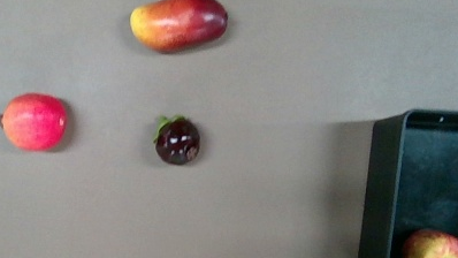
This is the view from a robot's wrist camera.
Prompt: In terms of the image's left and right, which way does the pinkish-red round fruit seen at (33, 118) go to reach the box seen at (437, 175)?
Response: right

Prompt: Hey, can you tell me if the small dark fruit seen at (177, 137) is narrower than 2.3 cm?
Response: No

Prompt: For the apple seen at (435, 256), the stationary target, which direction must the pinkish-red round fruit seen at (33, 118) be moved horizontally in the image?
Response: right

Prompt: Does the apple appear to the left or to the right of the small dark fruit seen at (177, 137) in the frame?
Response: right

Prompt: Given the apple, is the pinkish-red round fruit seen at (33, 118) down or up from it in the picture?
Response: up

